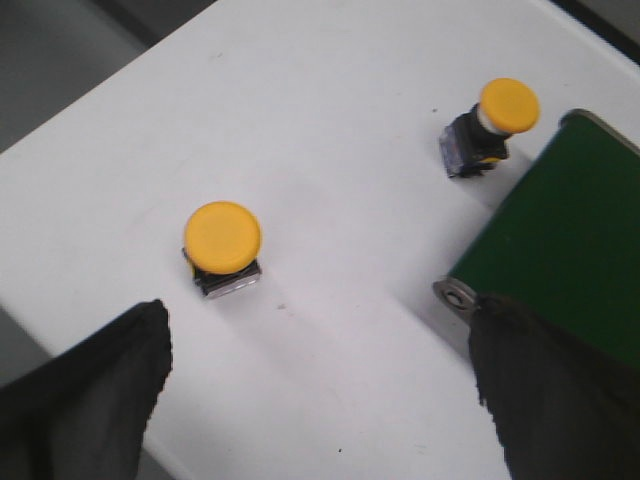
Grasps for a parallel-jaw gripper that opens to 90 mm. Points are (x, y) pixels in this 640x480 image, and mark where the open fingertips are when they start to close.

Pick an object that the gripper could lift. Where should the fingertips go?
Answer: [[452, 100], [523, 159]]

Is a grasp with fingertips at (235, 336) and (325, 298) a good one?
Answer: No

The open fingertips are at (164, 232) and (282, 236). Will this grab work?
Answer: Yes

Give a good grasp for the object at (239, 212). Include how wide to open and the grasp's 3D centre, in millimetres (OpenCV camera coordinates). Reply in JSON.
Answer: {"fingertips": [[167, 256], [277, 247]], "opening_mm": 59, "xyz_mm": [-53, 19, 269]}

